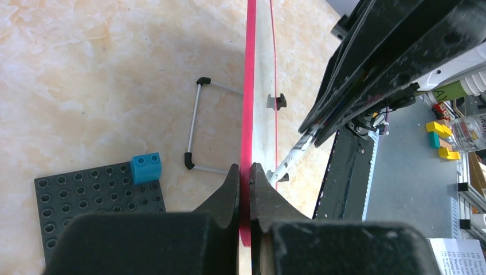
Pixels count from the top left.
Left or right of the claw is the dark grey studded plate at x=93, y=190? My answer: left.
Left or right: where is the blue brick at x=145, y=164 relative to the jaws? Left, that's it.
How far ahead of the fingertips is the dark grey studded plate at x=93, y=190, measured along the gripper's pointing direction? Approximately 0.056 m.
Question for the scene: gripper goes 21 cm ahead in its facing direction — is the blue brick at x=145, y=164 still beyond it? No
